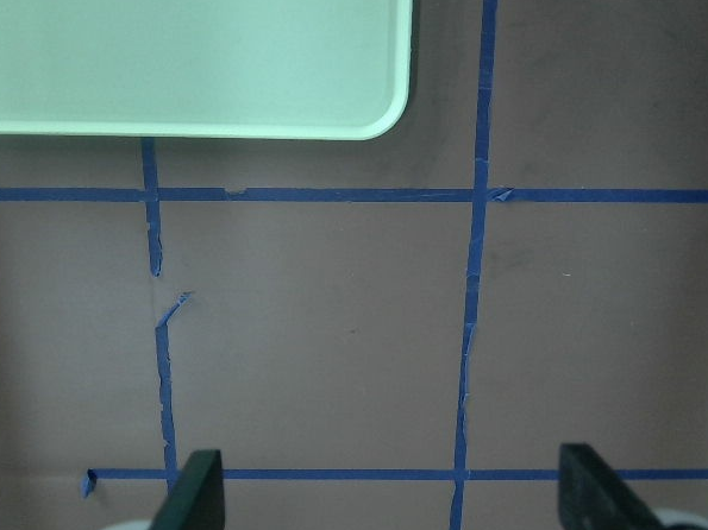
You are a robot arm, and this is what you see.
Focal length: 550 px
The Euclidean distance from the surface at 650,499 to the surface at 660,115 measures 12.9 inches.
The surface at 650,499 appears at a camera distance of 19.1 inches.
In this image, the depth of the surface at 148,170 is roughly 15.8 inches.
